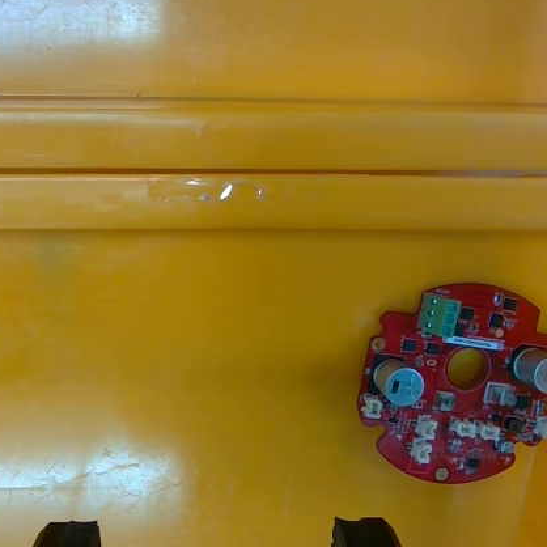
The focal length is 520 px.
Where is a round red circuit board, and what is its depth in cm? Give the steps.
Position in the image: (459, 382)
Endpoints: (452, 284), (452, 483)
Apparent span = 483 − 284 = 199 px
Actual span ≈ 9.2 cm
Depth = focal length × actual span / apparent span = 520 × 9.2 / 199 = 24.0 cm
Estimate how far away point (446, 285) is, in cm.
21.9
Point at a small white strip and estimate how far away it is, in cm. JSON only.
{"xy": [469, 339], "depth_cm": 22.2}
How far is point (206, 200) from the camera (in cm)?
14.1
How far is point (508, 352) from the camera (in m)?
0.224
